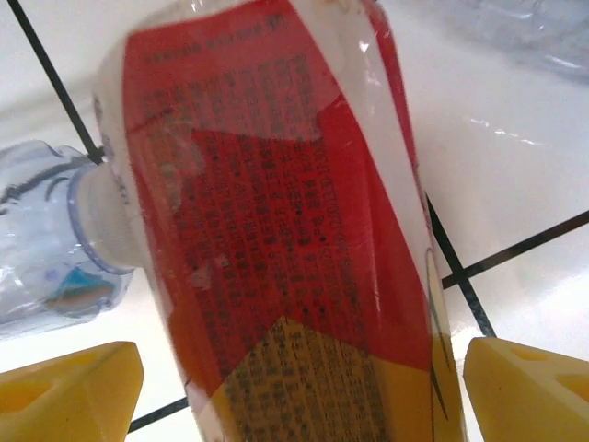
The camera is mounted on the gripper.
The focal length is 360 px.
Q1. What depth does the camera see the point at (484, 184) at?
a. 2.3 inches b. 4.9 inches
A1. b.

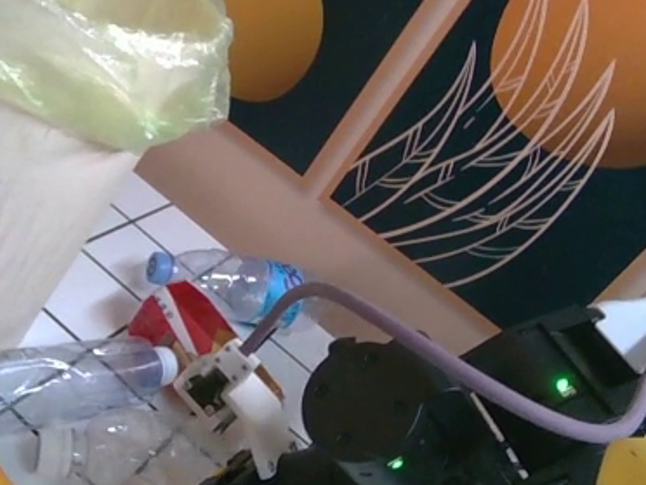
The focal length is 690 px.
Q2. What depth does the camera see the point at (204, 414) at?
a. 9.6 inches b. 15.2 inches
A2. b.

